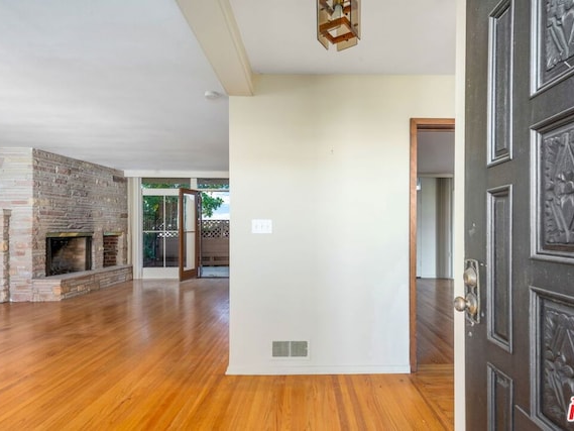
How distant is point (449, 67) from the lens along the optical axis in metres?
2.48

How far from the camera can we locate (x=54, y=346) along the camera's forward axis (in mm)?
3314

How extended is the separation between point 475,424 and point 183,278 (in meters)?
6.84

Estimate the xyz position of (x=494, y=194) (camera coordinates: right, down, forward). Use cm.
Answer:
(51, -5, 77)

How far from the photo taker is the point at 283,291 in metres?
2.62

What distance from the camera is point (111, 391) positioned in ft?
7.95

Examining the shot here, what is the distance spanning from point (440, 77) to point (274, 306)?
2.34m

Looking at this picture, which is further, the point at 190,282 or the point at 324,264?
the point at 190,282

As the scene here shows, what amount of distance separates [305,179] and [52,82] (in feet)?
7.31

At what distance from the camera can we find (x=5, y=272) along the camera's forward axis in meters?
5.12

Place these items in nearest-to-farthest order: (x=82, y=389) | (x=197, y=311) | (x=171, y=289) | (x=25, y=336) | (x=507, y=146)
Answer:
(x=507, y=146) < (x=82, y=389) < (x=25, y=336) < (x=197, y=311) < (x=171, y=289)

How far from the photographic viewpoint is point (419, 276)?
22.8ft

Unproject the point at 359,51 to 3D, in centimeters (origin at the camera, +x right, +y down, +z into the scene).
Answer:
(52, -117, 229)

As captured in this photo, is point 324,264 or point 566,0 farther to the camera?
point 324,264

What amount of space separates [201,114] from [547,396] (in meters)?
3.61

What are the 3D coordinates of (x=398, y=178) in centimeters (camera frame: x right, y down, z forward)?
(93, -31, 264)

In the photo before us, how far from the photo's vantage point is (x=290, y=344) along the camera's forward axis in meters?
2.61

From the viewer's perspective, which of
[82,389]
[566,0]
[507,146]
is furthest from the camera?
[82,389]

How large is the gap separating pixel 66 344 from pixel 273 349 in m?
2.32

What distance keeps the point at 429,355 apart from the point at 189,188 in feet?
20.3

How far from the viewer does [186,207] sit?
733 cm

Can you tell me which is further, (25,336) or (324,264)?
(25,336)

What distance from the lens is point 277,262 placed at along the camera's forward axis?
8.63ft
